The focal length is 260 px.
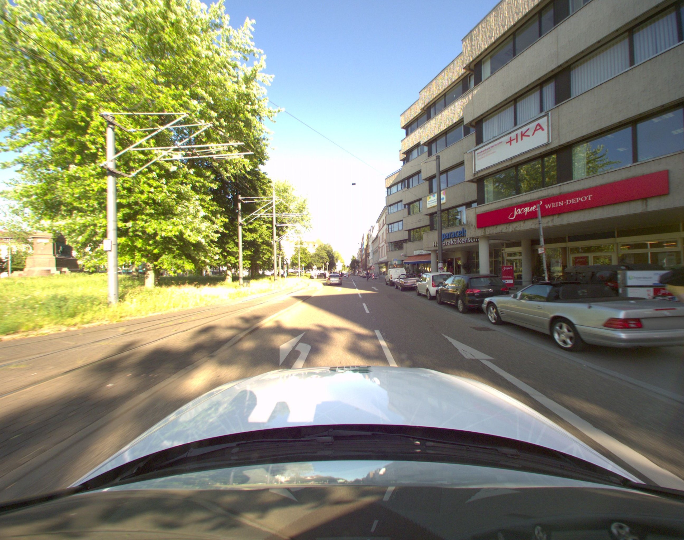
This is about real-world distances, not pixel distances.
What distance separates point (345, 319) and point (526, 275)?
17.4m

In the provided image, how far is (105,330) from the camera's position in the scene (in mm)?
6812

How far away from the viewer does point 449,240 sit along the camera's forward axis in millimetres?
24977

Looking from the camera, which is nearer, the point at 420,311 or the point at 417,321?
the point at 417,321

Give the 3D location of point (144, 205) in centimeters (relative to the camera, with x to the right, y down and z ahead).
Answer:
(-896, -273, 1132)

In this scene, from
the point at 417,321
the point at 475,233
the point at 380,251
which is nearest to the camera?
the point at 417,321

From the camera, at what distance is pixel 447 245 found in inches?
995

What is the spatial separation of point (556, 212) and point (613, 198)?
2.08 m

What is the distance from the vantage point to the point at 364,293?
18581mm

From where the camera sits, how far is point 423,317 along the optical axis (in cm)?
860

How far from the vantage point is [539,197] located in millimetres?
13559

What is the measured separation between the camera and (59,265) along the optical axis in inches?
1301

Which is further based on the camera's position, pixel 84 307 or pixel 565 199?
pixel 565 199

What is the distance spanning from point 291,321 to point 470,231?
567 inches

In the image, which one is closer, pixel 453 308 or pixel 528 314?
pixel 528 314

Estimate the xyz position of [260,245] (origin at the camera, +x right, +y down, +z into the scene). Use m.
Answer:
(-9.80, -2.62, 29.02)

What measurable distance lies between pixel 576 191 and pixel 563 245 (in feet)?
23.8

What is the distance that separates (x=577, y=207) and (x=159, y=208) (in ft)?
65.2

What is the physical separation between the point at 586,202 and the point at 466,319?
8933 millimetres

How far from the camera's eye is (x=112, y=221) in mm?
11415

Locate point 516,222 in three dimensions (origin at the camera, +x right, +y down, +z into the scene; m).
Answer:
(9.71, -2.56, 14.61)

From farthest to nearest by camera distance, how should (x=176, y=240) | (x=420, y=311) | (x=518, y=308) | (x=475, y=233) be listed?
(x=475, y=233), (x=176, y=240), (x=420, y=311), (x=518, y=308)

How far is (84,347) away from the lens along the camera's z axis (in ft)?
17.1
